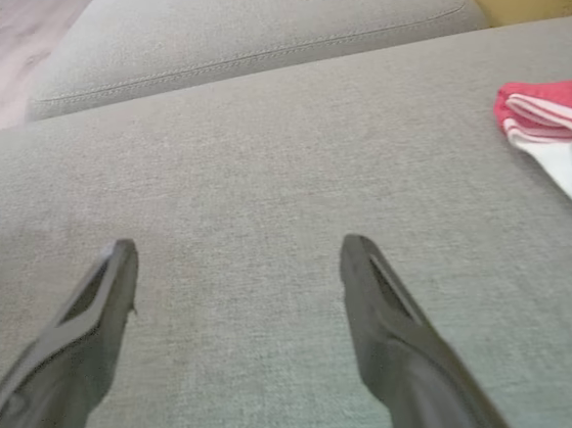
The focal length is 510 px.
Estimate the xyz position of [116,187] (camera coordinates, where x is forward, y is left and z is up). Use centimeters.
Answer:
(26.4, 9.1, 1.4)

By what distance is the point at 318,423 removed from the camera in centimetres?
15.3

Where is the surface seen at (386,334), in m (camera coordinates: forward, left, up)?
(0.084, -0.016, -0.020)

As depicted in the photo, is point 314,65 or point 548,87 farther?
point 314,65

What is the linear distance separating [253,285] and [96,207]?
0.104 metres

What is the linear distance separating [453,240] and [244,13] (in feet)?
1.522

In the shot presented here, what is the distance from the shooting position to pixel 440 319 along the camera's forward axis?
17.6 cm

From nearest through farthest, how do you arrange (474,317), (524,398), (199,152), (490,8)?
1. (524,398)
2. (474,317)
3. (199,152)
4. (490,8)

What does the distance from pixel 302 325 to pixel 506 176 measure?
0.117 metres

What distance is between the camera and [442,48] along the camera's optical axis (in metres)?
0.371

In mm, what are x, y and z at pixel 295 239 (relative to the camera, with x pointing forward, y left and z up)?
(213, -4, -11)

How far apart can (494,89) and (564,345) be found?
177mm

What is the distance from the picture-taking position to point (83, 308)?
0.087m

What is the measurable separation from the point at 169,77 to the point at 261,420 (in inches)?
18.21

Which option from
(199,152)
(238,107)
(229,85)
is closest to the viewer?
(199,152)

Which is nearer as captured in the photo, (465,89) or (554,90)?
(554,90)

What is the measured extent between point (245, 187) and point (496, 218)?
111mm

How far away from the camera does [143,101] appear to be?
38.8 cm

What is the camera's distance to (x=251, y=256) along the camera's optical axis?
0.208 meters

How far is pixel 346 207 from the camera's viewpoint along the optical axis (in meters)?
0.226

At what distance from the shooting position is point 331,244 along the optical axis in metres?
0.209

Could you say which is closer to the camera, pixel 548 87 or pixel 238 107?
pixel 548 87

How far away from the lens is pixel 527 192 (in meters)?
0.221
